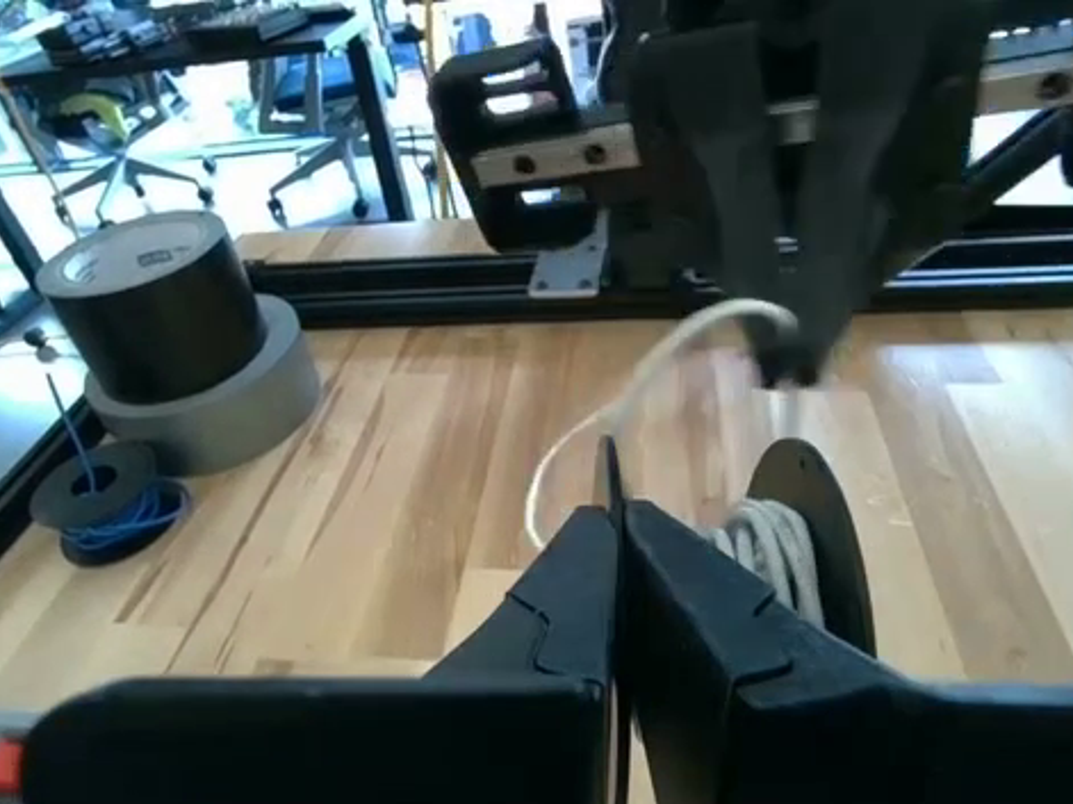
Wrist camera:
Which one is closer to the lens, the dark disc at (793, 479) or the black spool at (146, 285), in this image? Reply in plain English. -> Comparing how far the dark disc at (793, 479) and the black spool at (146, 285) are from the camera, the nearer is the dark disc.
